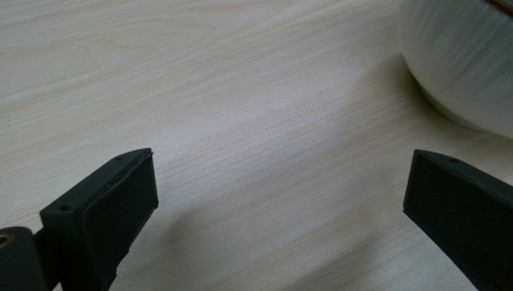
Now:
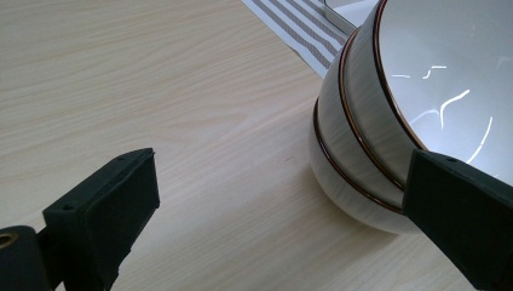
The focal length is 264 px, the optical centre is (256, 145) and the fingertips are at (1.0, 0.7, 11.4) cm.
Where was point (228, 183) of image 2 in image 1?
[266, 79]
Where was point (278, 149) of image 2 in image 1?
[339, 43]
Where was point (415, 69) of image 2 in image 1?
out of view
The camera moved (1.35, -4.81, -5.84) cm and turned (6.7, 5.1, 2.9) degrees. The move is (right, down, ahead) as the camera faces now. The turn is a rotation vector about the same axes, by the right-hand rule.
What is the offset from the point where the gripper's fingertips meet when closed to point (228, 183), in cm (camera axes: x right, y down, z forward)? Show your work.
Same point in image 1: (266, 79)
Lens distortion: small
With the camera's turn undone = (266, 79) rotated by (-6.7, -5.1, -2.9) degrees = (240, 111)
Parallax in y = 111 - 183 = -72 px
Pixels from centre = 111 - 145 = -34 px
Depth = (focal length · move down - pixels from centre · move ahead) / parallax = (264 · (-4.81) - (-34) · (-5.84)) / (-72) = (-1269.84 - 198.56) / (-72) = -1468.4 / (-72) = 20.4 cm
Right of the camera = (x - centre x) · depth / focal length = (228 - 256) · 20.4 / 264 = -2.2 cm
Down from the camera = (y - centre y) · depth / focal length = (183 - 145) · 20.4 / 264 = 2.9 cm
From the fingertips = (right, down, depth) - fingertips = (-2.2, 2.9, 20.4) - (1.0, 0.7, 11.4) = (-3.2, 2.2, 9.0) cm
Would the fingertips close on that exact spot? no
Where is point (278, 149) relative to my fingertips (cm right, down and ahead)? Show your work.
Same point in image 1: (339, 43)
Lens distortion: small
With the camera's turn undone = (339, 43) rotated by (-6.7, -5.1, -2.9) degrees = (307, 76)
Parallax in y = 76 - 149 = -73 px
Pixels from centre = 76 - 145 = -69 px
Depth = (focal length · move down - pixels from centre · move ahead) / parallax = (264 · (-4.81) - (-69) · (-5.84)) / (-73) = (-1269.84 - 402.96) / (-73) = -1672.8 / (-73) = 22.9 cm
Right of the camera = (x - centre x) · depth / focal length = (278 - 256) · 22.9 / 264 = 1.9 cm
Down from the camera = (y - centre y) · depth / focal length = (149 - 145) · 22.9 / 264 = 0.3 cm
From the fingertips = (right, down, depth) - fingertips = (1.9, 0.3, 22.9) - (1.0, 0.7, 11.4) = (0.9, -0.4, 11.5) cm
Would the fingertips close on that exact spot? no
